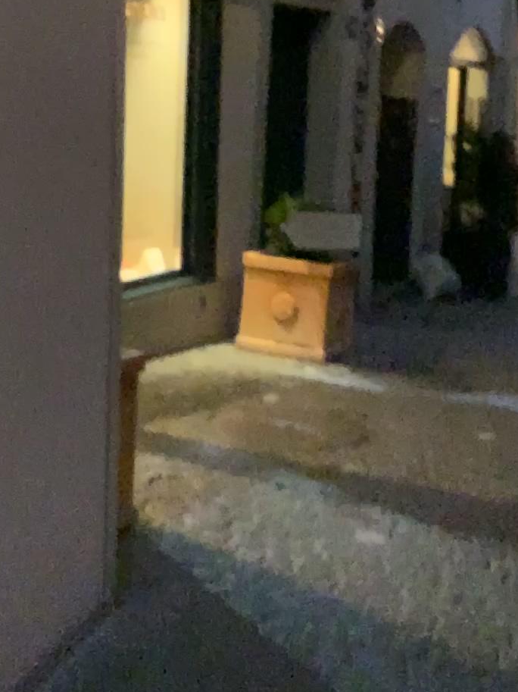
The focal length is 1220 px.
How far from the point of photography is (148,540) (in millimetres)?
3698

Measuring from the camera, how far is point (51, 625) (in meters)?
2.90

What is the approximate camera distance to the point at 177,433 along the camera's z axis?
189 inches

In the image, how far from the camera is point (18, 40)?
2.45m

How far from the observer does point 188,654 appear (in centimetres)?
298

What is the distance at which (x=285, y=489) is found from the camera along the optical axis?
4238mm

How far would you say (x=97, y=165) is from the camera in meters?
2.71

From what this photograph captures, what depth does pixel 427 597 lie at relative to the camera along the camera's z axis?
11.2ft
